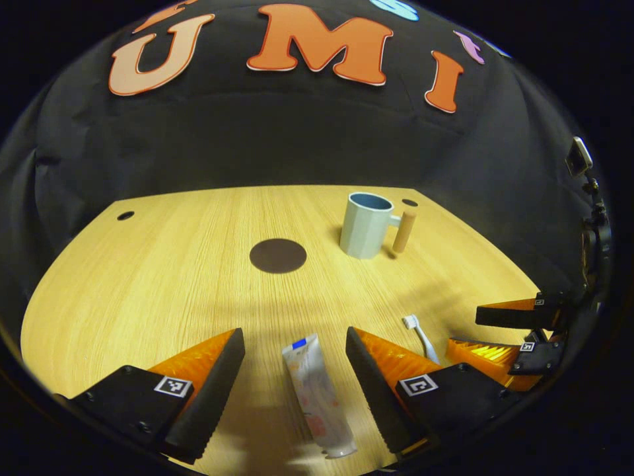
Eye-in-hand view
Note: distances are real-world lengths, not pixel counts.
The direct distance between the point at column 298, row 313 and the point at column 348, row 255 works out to 5.7 inches.
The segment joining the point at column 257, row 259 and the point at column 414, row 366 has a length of 10.3 inches.
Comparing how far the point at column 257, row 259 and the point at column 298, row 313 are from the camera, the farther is the point at column 257, row 259.
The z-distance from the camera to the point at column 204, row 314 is 8.0 inches.
